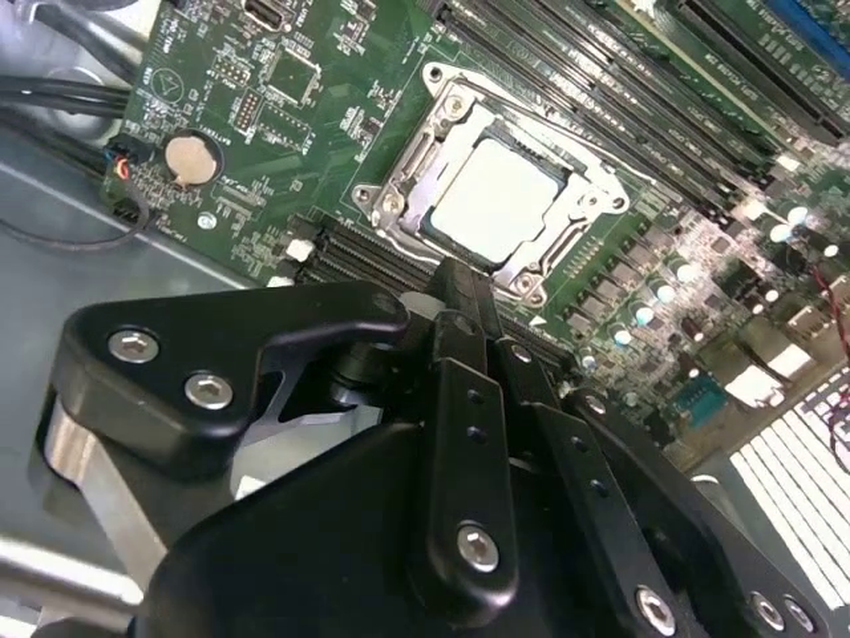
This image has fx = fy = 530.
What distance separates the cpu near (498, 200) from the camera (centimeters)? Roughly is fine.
22 centimeters
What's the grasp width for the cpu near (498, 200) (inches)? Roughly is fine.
2 inches
